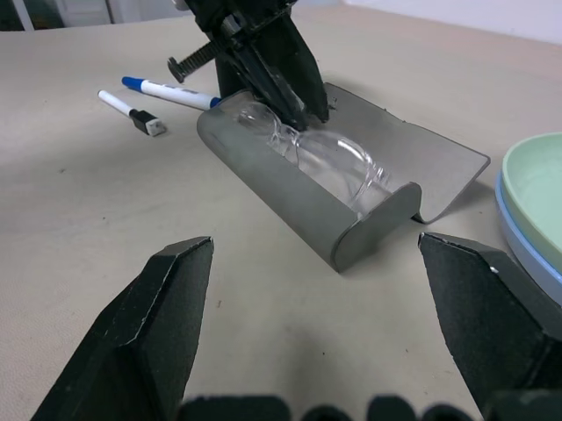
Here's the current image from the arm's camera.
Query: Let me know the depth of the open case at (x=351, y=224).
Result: approximately 15.3cm
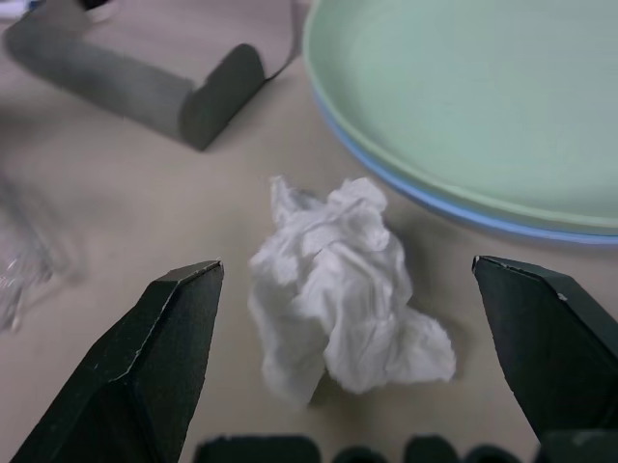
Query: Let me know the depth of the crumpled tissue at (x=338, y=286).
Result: approximately 10.4cm
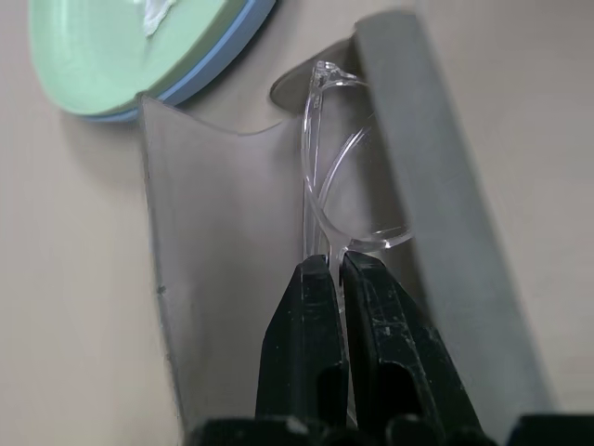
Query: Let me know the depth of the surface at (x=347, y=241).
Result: approximately 12.1cm
